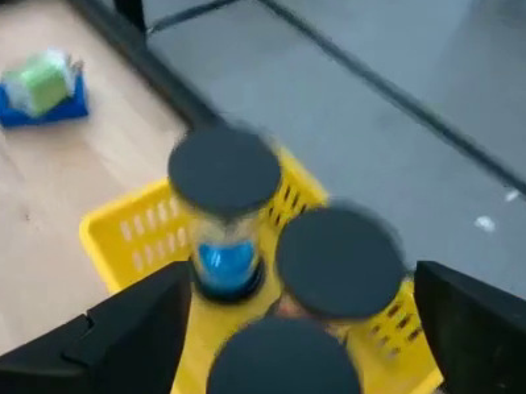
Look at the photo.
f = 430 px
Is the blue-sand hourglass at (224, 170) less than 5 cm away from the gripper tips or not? No.
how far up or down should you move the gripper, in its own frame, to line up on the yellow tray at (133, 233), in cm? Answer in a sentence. It's 3.8 cm down.
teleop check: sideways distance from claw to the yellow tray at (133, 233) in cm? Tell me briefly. 7.7 cm left, roughly.
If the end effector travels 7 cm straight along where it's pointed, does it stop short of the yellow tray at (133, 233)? Yes.
